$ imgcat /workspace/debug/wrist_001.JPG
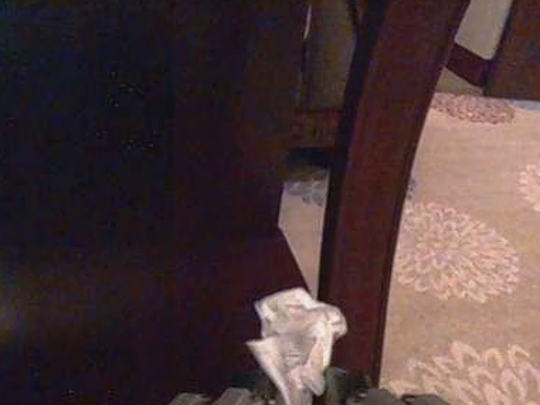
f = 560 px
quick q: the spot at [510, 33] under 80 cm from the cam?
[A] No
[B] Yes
A
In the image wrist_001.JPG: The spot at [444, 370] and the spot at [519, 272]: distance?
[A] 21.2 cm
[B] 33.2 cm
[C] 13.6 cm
B
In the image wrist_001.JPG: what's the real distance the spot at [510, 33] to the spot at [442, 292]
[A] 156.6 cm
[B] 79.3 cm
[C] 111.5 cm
C
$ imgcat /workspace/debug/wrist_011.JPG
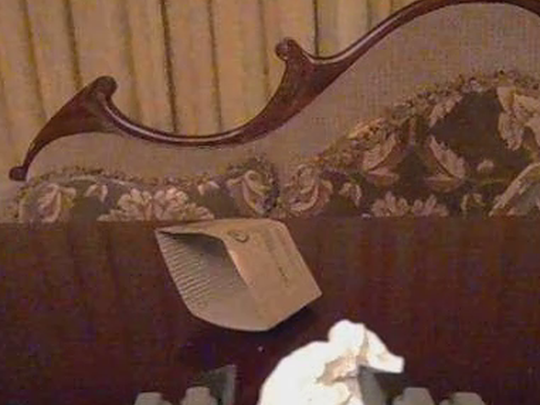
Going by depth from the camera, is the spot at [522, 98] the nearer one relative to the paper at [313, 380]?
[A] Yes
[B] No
B
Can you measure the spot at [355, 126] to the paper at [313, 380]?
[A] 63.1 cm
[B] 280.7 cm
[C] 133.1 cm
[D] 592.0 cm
C
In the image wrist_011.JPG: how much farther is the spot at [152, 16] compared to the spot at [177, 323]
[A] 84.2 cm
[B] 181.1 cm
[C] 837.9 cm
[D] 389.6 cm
B
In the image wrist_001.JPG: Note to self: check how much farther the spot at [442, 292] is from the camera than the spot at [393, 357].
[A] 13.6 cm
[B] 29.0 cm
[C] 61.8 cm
A
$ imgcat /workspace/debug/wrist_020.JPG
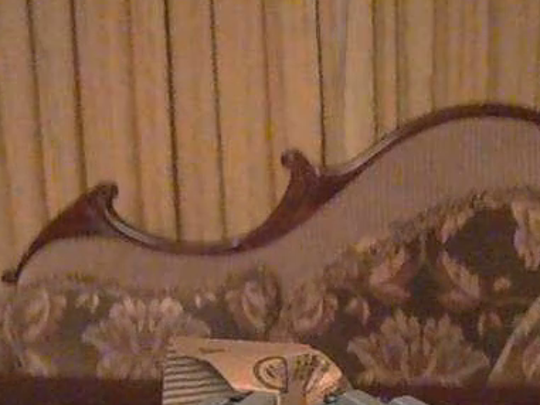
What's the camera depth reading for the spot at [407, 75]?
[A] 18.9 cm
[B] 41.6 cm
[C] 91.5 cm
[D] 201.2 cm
D
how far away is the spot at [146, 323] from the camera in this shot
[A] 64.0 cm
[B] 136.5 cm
B
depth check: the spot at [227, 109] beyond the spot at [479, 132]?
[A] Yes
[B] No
A
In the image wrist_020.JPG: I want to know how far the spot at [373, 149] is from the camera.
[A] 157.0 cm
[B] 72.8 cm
A
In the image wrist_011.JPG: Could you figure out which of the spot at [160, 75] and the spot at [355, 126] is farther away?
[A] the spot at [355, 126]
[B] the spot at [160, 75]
B
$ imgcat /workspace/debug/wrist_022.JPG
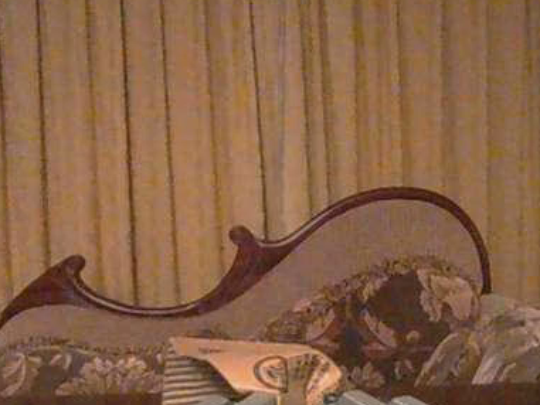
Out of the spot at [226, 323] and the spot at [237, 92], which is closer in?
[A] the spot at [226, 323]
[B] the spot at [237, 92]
A
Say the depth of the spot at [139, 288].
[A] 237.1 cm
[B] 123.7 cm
A
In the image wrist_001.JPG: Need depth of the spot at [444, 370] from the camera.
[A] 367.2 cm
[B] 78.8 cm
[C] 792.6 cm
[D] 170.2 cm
B
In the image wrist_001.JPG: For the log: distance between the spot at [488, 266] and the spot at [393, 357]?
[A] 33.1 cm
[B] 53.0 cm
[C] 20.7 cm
A
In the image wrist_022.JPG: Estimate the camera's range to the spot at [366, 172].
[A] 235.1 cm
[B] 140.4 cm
A
